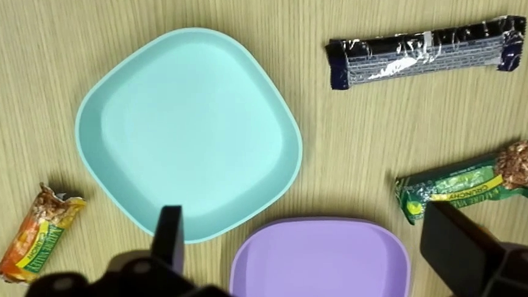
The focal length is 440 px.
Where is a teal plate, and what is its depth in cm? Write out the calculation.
Position in the image: (189, 140)
Edge pixels: (130, 56), (247, 219)
Size in pixels = √((247 - 130)² + (219 - 56)²) = 201 px
Actual size ≈ 18.7 cm
Distance from the camera = focal length × actual size / size in pixels = 440 × 18.7 / 201 = 40.9 cm
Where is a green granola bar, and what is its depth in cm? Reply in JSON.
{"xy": [496, 176], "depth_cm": 41.9}
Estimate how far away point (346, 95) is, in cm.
41.5
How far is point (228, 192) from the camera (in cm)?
45.4
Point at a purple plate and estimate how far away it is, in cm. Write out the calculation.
Position in the image: (322, 266)
Edge pixels: (231, 276), (408, 261)
Size in pixels = √((408 - 231)² + (276 - 261)²) = 178 px
Actual size ≈ 18.1 cm
Distance from the camera = focal length × actual size / size in pixels = 440 × 18.1 / 178 = 44.7 cm
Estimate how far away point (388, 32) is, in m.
0.393
